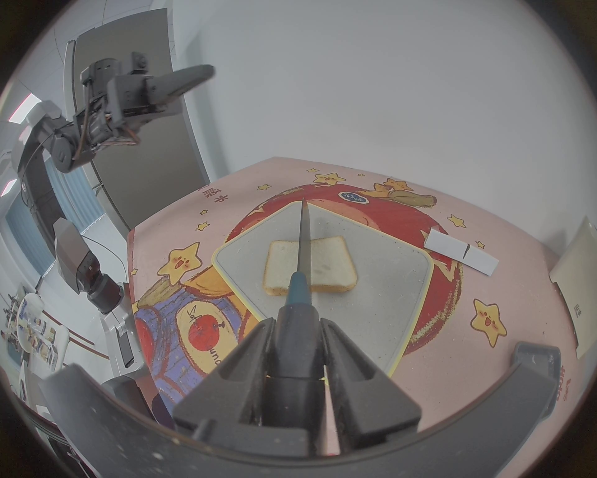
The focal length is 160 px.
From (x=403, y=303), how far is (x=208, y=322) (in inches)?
8.26

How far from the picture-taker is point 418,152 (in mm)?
309

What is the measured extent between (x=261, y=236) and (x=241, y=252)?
3.9 centimetres

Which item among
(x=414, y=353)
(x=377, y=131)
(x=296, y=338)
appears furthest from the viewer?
(x=377, y=131)

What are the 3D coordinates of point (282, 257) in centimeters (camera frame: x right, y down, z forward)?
(-1.9, 2.3, 19.5)

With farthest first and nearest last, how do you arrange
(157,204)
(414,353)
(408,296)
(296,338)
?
(157,204) > (408,296) > (414,353) > (296,338)

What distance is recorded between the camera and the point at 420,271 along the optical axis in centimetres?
16.8

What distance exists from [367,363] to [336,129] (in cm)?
52.3

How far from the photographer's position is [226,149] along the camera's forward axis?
81.3 cm

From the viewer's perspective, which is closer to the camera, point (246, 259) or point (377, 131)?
point (246, 259)

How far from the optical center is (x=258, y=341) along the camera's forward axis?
6.5 centimetres

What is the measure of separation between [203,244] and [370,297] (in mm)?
261

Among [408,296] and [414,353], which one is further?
[408,296]

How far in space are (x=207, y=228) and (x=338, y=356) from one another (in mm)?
306

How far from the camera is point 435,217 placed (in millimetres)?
246

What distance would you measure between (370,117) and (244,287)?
0.472 meters

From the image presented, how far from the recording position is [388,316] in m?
0.137

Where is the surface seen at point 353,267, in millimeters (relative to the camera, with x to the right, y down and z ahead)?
(63, 32, 176)

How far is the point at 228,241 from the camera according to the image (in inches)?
9.85

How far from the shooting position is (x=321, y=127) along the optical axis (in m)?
0.434

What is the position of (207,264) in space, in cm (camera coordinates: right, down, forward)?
(-13.2, 3.8, 21.7)

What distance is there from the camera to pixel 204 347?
0.132 meters

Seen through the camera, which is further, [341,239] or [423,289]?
[341,239]
